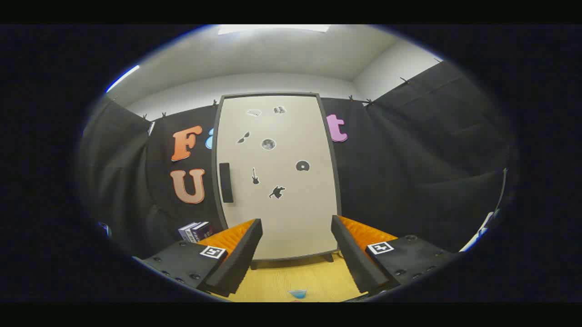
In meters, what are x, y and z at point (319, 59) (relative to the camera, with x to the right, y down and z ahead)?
(0.404, -2.010, 1.716)

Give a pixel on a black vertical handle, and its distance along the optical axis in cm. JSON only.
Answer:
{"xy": [226, 182], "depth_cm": 40.5}

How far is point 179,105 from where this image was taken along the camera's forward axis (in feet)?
5.105

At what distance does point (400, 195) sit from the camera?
3.037 feet

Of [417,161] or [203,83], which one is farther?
[203,83]

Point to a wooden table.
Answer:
(291, 279)

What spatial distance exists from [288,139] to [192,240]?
658 mm

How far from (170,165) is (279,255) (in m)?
1.087

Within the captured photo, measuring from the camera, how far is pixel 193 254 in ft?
0.204

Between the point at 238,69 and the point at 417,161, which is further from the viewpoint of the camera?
the point at 238,69

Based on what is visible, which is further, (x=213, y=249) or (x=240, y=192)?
(x=240, y=192)

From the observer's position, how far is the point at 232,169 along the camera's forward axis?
433 mm

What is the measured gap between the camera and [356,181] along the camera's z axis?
1.053 m

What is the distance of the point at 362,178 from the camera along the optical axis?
1060mm

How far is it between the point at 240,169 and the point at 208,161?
2.126 feet

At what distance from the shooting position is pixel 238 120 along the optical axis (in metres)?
0.470

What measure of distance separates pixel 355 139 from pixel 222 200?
1066 millimetres

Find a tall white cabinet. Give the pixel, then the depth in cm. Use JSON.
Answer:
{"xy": [278, 181], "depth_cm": 45.2}

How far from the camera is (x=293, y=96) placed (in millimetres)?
532

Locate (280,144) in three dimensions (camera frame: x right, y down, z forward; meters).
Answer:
(-0.046, -0.092, 0.475)
